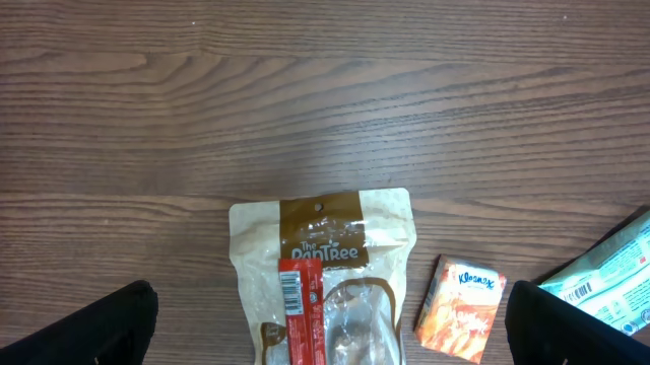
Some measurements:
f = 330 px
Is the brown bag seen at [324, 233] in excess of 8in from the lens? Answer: Yes
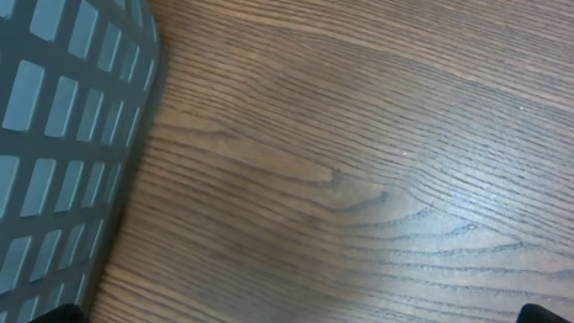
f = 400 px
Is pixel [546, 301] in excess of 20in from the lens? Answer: No
